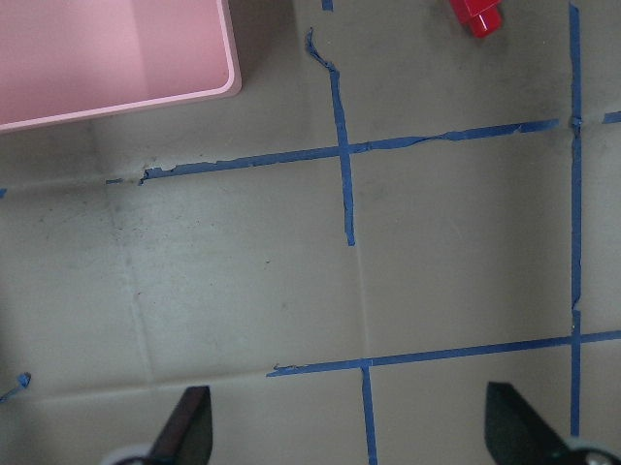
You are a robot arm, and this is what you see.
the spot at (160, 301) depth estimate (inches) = 20
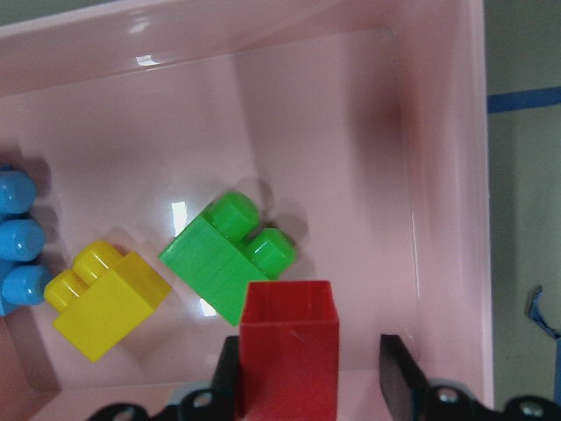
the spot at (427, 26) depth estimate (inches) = 7
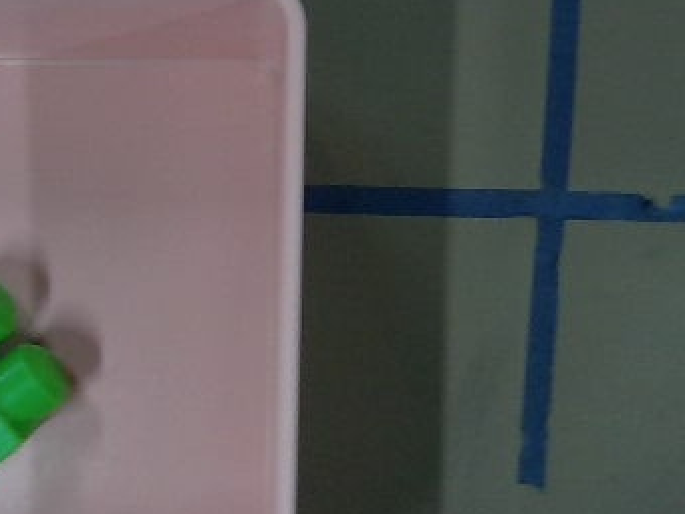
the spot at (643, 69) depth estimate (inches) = 14
